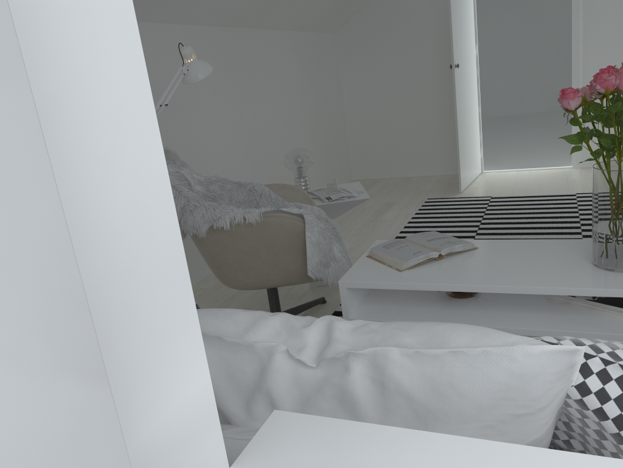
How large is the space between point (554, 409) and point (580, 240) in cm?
148

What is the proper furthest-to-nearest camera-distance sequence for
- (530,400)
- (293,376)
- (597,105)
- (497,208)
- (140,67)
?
(497,208)
(597,105)
(293,376)
(530,400)
(140,67)

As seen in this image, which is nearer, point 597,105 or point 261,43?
point 597,105

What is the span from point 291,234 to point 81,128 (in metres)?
1.99

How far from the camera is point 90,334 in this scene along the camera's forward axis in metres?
0.19

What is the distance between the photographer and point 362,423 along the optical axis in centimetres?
42

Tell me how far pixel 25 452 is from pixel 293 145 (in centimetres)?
481

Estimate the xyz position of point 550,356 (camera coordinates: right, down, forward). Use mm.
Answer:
(237, 121, 533)

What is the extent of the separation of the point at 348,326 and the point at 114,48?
521 mm

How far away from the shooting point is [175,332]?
0.34 metres

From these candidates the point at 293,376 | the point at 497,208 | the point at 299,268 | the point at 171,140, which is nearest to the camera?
the point at 293,376

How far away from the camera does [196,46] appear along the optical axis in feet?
11.8

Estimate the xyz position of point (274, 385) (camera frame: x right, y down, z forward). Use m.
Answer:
(-0.05, 0.19, 0.69)

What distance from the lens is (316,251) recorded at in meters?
2.25

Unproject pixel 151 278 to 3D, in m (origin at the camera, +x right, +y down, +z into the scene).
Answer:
(-0.09, 0.03, 0.32)

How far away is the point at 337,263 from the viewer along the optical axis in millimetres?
2340

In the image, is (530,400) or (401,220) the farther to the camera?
(401,220)

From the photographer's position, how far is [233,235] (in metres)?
2.27

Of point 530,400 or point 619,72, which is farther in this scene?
point 619,72

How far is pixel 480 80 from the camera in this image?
35.1 feet

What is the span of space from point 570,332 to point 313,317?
1.10 meters

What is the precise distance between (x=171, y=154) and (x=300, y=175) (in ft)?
3.08

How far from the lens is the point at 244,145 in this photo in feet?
13.5
